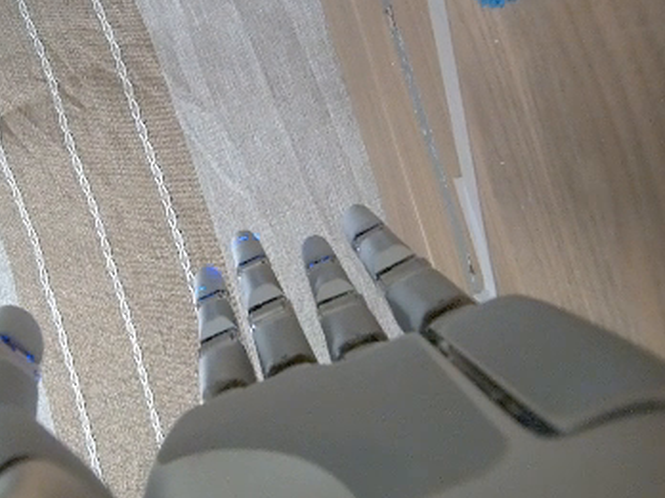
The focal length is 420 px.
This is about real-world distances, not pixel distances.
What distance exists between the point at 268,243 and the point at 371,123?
0.195 meters

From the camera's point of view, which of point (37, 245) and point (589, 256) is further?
point (37, 245)

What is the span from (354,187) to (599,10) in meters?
0.445

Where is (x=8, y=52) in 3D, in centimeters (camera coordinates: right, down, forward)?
(-48.8, -27.7, 55.8)

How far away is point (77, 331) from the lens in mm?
560

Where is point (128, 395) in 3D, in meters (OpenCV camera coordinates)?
(-0.293, 0.196, 0.562)

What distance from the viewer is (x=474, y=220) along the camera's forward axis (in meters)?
0.284

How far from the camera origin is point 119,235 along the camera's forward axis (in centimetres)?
56.3

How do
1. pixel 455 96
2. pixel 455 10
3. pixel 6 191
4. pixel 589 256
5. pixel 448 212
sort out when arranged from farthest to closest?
pixel 6 191 → pixel 448 212 → pixel 455 96 → pixel 455 10 → pixel 589 256

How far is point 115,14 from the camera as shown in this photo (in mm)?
566

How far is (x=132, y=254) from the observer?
0.564 m

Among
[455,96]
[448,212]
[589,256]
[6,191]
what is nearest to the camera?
[589,256]

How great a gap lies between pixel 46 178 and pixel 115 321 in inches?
8.71

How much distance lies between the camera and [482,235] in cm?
28.0

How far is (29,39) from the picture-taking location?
1.835ft

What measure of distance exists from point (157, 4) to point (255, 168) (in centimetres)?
25.9

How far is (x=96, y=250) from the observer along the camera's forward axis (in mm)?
560

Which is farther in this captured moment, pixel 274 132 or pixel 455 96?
pixel 274 132

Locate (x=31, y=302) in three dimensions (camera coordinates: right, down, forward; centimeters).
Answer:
(-45.0, 7.4, 55.5)

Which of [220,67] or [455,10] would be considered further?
[220,67]

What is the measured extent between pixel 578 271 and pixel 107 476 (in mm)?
630

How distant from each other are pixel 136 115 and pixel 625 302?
0.573 m

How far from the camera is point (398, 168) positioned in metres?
0.437
